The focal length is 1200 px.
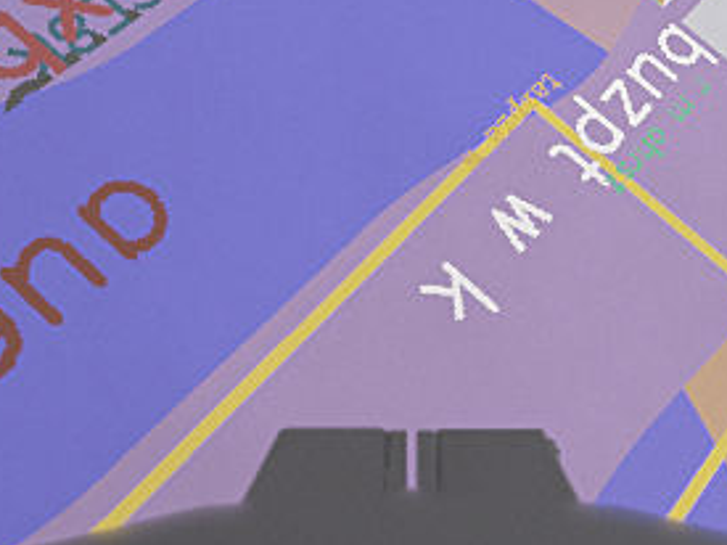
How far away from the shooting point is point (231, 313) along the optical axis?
6.80 inches

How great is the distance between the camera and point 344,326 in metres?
0.175

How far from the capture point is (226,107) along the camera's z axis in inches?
7.31

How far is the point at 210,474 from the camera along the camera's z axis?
6.44 inches

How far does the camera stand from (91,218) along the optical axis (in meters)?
0.174

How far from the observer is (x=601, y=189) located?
0.194 m

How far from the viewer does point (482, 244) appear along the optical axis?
0.607 feet

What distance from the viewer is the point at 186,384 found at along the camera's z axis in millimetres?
168

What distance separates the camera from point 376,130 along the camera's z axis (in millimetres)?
189
